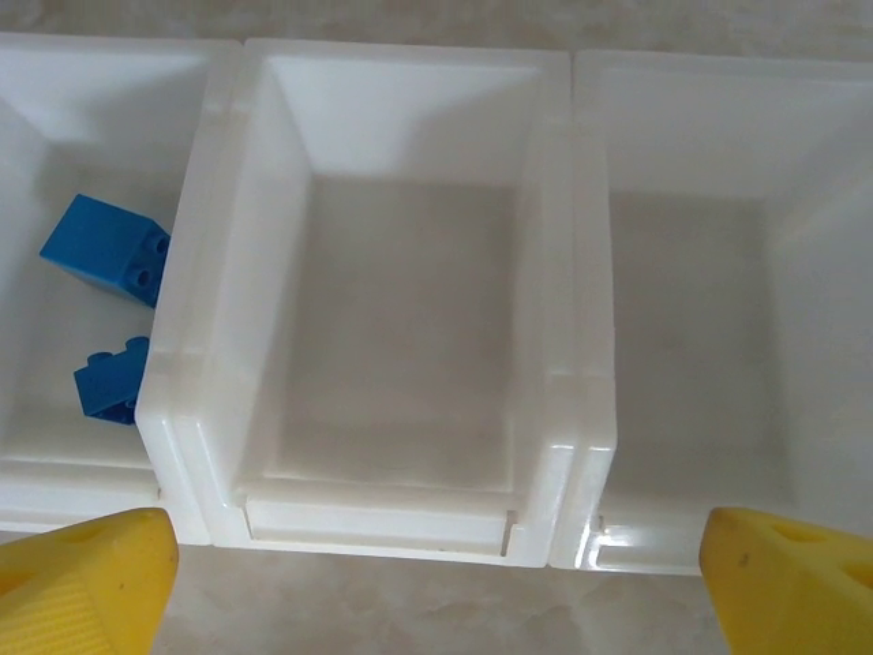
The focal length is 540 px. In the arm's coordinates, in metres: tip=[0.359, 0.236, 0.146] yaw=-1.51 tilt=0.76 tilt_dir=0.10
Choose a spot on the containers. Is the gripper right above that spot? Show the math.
Containers: at (566, 274)
Going straight down, the gripper lands at: (449, 521)
Gap right in the image ≈ 0.039 m
Gap up in the image ≈ 0.074 m
Image right, in the arm's axes = (cos(yaw), sin(yaw)) = (cos(-1.51), sin(-1.51)) = (0.061, -0.998)
Image up, in the arm's axes = (-sin(yaw), cos(yaw)) = (0.998, 0.061)
Move = gap right × image right + gap up × image up = 0.039 × (0.061, -0.998) + 0.074 × (0.998, 0.061) = (0.076, -0.034) m
Goal = tip + move = (0.359, 0.236) + (0.076, -0.034) = (0.435, 0.202) m
Length of the move = √(0.076² + (-0.034)²) = 0.083 m
Lined up (within 0.02 m)? 0.083 ≥ 0.02, so no
